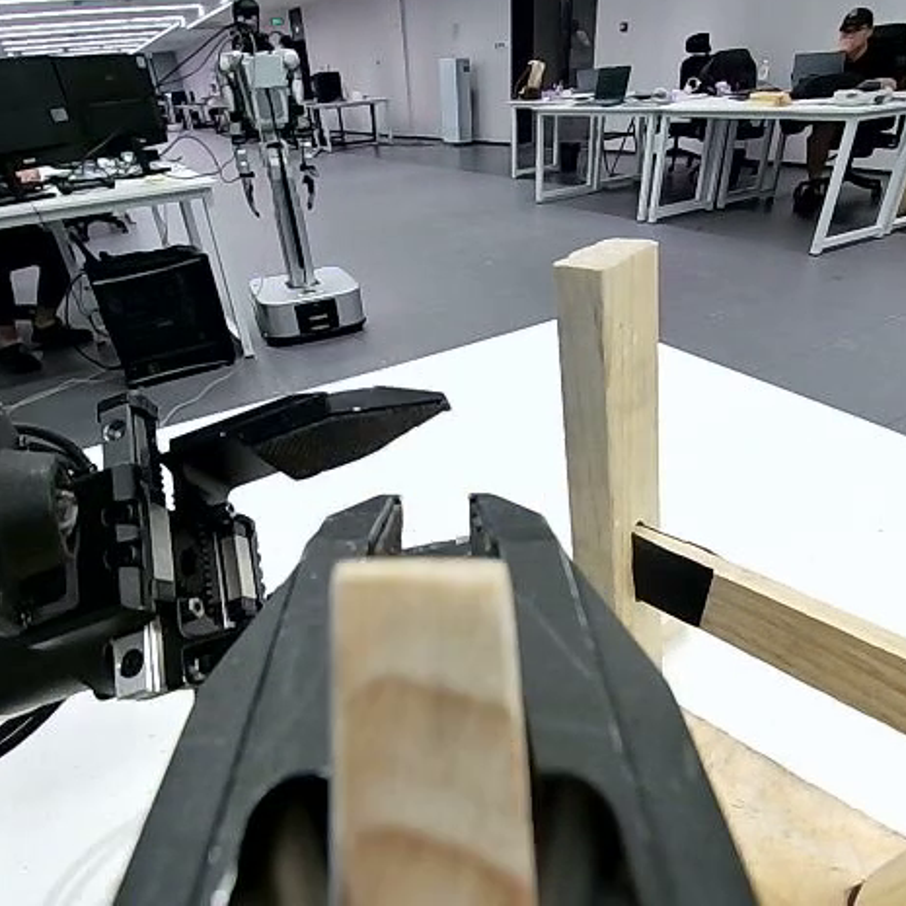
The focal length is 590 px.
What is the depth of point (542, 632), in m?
0.066
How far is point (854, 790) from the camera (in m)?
0.271
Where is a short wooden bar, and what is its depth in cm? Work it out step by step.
Pixel: (419, 753)
Endpoints: (330, 731), (525, 731)
Size in pixels = 525 - 330 = 195 px
Physical size ≈ 1.9 cm
Depth = focal length * physical size / size in pixels = 590 * 1.9 / 195 = 5.7 cm
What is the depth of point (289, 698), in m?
0.064
